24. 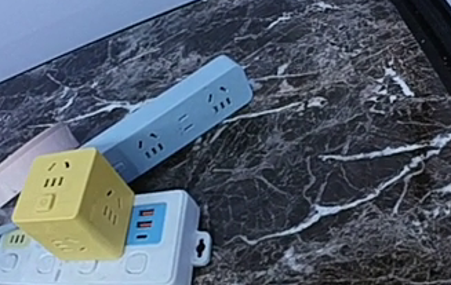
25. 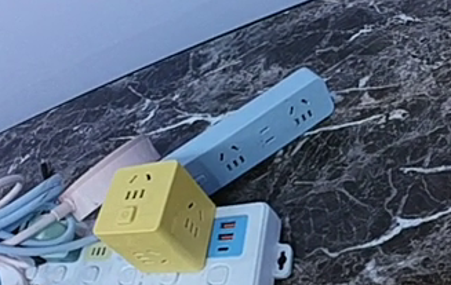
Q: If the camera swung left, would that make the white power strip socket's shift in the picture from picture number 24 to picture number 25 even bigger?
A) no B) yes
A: B
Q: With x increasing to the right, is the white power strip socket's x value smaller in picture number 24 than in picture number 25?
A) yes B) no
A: A
